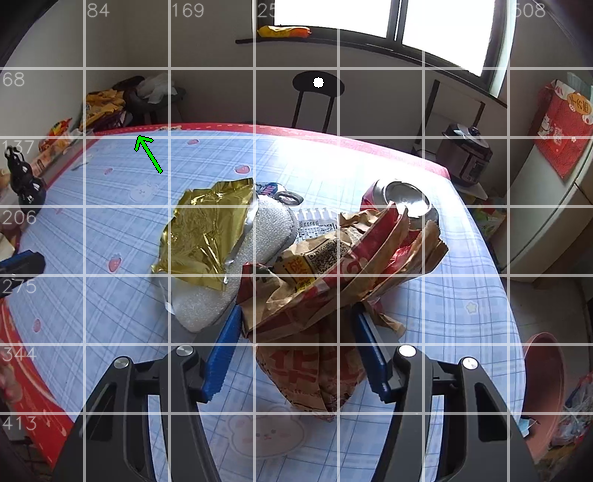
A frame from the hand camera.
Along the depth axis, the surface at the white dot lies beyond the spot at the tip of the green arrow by 358 mm.
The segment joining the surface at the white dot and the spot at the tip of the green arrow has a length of 764 mm.
